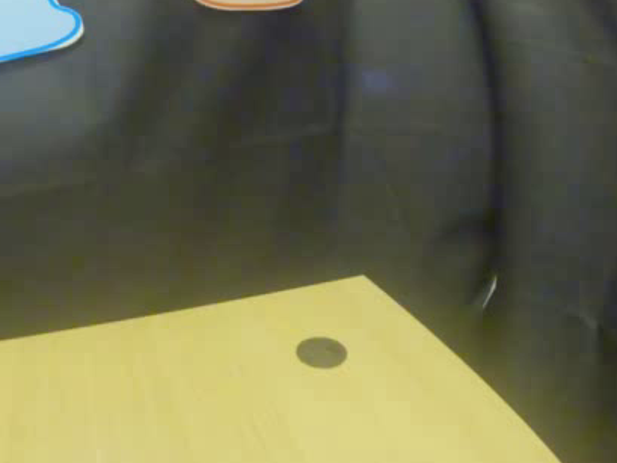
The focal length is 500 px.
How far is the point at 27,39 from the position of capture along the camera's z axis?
0.450 m

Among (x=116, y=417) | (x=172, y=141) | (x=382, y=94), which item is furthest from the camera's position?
(x=382, y=94)

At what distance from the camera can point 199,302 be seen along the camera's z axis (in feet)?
2.056

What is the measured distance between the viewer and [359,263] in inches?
27.93

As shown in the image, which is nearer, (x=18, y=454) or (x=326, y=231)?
(x=18, y=454)

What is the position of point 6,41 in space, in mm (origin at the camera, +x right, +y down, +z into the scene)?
(-306, -265, 440)

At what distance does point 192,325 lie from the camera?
1.836 feet

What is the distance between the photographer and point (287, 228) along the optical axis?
2.124 feet

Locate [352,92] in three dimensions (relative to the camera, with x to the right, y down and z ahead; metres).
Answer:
(0.074, -0.205, 0.630)

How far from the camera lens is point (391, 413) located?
16.98 inches

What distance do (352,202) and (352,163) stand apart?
0.060 metres

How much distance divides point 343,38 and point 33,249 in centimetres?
51.0

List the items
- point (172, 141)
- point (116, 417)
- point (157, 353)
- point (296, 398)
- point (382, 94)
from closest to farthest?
point (116, 417), point (296, 398), point (157, 353), point (172, 141), point (382, 94)

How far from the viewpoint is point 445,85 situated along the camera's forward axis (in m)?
0.684

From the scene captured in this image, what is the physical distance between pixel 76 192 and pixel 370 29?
1.530ft

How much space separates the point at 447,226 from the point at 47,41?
618 mm

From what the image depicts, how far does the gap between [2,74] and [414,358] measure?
58.2 cm

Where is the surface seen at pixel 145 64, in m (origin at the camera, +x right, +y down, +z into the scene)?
(-0.165, -0.223, 0.511)

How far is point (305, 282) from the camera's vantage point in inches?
26.99

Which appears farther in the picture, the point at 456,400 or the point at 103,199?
the point at 103,199

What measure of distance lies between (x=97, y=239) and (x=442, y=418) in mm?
450

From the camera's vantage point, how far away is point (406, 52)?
2.122ft

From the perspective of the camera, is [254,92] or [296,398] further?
[254,92]
